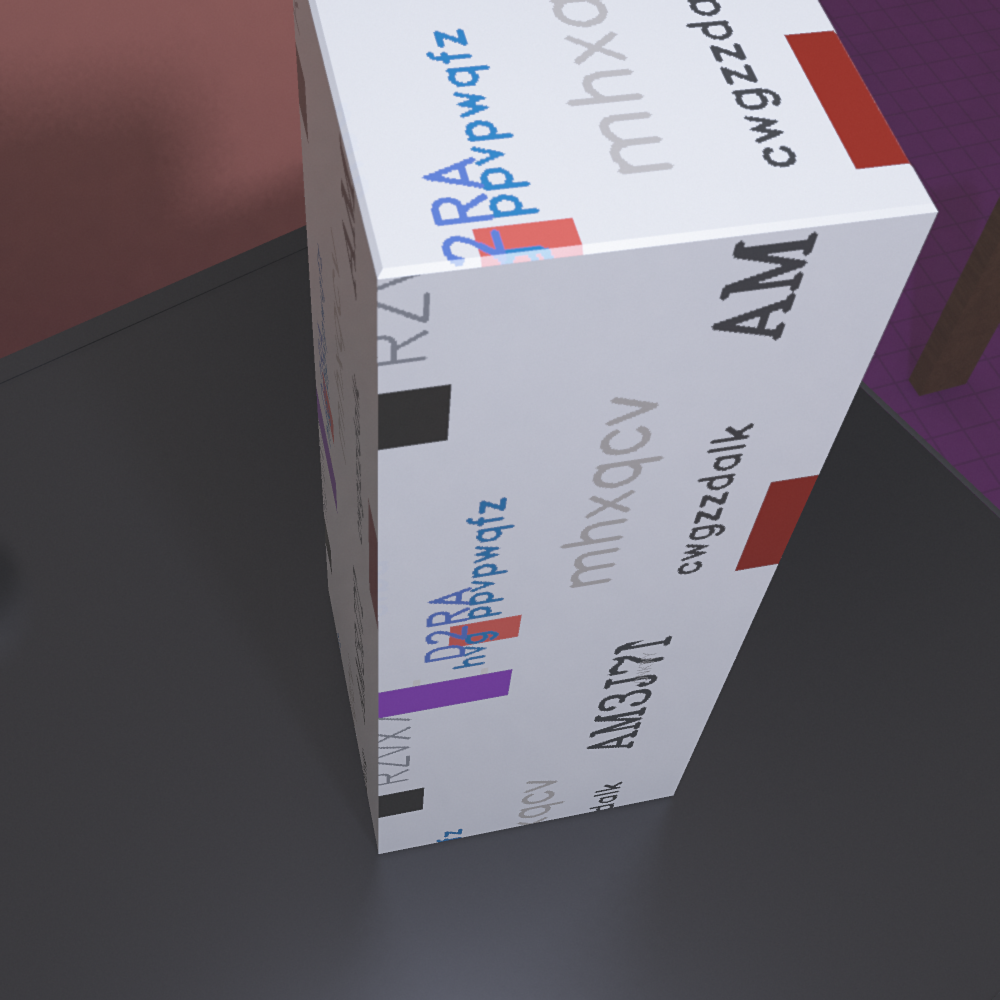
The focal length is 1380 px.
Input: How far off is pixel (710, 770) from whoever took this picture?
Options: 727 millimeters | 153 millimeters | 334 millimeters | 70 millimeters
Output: 334 millimeters
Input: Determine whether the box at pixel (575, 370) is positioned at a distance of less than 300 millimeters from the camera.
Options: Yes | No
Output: Yes
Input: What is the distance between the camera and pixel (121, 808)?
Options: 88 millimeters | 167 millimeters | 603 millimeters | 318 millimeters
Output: 318 millimeters
